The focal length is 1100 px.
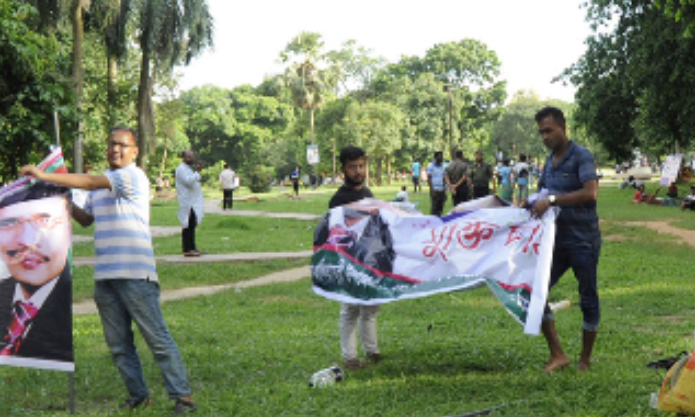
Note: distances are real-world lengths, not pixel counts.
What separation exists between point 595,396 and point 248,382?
2.89m

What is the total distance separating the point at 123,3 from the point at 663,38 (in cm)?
2419

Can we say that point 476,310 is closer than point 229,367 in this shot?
No

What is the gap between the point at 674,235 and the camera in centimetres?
2470

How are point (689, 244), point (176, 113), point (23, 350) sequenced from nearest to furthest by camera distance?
point (23, 350), point (689, 244), point (176, 113)

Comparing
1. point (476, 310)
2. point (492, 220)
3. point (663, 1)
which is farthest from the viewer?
point (663, 1)

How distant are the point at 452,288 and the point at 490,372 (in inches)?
35.6

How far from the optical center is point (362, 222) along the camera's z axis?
918cm

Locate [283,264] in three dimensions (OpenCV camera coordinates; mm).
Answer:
(-1185, 1063, 20815)

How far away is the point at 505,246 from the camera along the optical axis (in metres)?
8.53

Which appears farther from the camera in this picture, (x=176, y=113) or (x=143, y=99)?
(x=176, y=113)

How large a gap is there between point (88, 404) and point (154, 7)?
41261 mm

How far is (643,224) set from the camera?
94.4 feet

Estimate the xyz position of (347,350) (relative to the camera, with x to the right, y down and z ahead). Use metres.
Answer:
(0.00, 1.21, 9.39)

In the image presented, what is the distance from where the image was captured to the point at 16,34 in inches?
536

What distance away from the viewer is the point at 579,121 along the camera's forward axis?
37.3m

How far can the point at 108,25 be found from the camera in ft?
144

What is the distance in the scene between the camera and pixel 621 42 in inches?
1375

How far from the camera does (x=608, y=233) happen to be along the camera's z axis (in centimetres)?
2636

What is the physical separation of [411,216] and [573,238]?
1.44 meters

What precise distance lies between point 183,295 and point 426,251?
7.99 m

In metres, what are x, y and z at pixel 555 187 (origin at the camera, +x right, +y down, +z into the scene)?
(1.62, -0.16, 8.51)

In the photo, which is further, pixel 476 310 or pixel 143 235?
pixel 476 310
